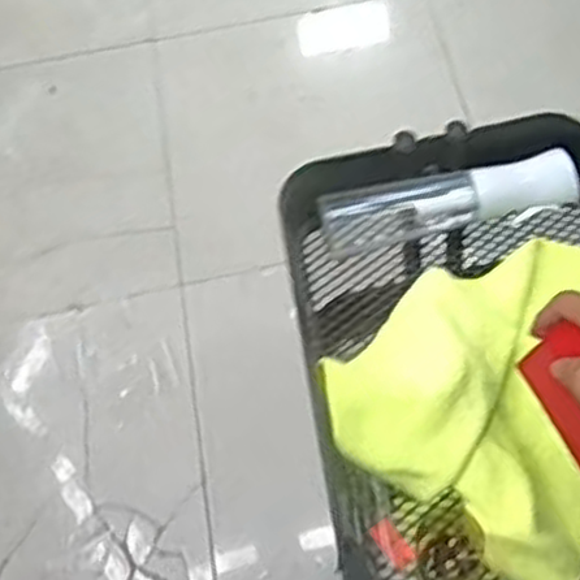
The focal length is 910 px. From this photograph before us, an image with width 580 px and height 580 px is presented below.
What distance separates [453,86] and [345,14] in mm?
266

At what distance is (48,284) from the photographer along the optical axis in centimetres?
167.1

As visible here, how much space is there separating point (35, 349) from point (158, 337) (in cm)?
20.5

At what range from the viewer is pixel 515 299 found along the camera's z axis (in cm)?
81.0

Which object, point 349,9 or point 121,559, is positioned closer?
point 121,559

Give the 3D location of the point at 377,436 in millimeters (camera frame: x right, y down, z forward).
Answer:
(68, 112, 707)

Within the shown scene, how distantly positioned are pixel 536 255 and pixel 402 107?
40.15 inches

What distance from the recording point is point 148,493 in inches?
58.82

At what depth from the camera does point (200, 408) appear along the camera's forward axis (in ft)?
5.075

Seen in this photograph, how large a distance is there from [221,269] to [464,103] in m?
0.594

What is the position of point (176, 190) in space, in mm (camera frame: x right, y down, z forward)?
(-213, -189, 1742)

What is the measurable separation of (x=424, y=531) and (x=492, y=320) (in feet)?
0.609

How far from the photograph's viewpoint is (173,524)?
1.474 m

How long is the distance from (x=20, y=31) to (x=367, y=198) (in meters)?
1.498

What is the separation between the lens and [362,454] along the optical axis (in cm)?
70.6

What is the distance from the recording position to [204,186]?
1.745m

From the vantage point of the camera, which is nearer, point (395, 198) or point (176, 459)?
point (395, 198)

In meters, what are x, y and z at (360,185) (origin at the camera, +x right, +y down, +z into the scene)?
(0.067, -0.099, 0.854)

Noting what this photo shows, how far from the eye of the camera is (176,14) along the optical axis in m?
2.099

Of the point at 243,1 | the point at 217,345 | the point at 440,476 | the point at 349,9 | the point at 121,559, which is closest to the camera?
the point at 440,476

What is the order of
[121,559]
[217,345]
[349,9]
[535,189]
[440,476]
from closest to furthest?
[440,476]
[535,189]
[121,559]
[217,345]
[349,9]

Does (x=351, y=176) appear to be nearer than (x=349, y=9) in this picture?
Yes

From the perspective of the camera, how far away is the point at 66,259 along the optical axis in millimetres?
1673
